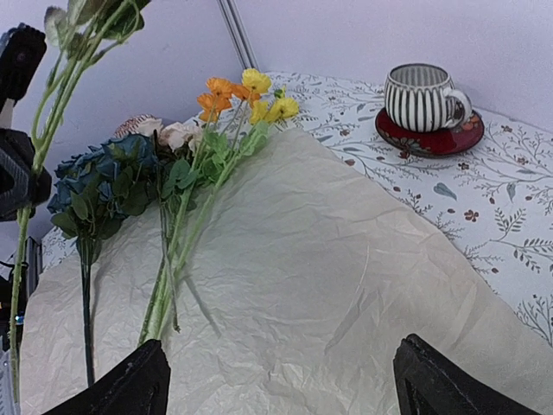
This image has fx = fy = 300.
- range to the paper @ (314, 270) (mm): 279
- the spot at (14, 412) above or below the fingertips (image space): below
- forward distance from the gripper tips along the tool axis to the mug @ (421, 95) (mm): 277
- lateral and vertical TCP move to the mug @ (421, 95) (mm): 174 right, then 76 up
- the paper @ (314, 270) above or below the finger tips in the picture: above
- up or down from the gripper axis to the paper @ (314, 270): down
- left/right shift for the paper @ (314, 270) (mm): 34 right
